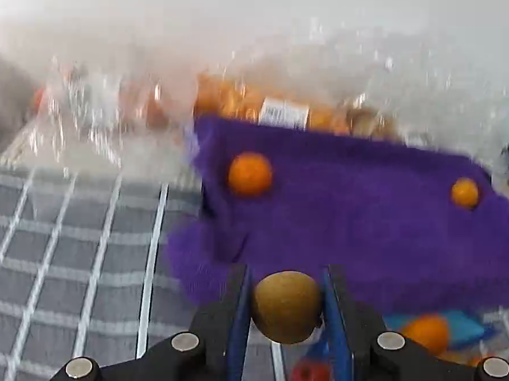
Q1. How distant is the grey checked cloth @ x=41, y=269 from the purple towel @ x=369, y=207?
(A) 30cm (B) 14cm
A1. (A) 30cm

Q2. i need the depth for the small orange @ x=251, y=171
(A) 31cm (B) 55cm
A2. (A) 31cm

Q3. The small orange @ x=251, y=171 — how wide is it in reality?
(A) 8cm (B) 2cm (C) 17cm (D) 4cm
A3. (D) 4cm

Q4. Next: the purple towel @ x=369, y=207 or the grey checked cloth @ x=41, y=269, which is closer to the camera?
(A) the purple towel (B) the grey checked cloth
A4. (B) the grey checked cloth

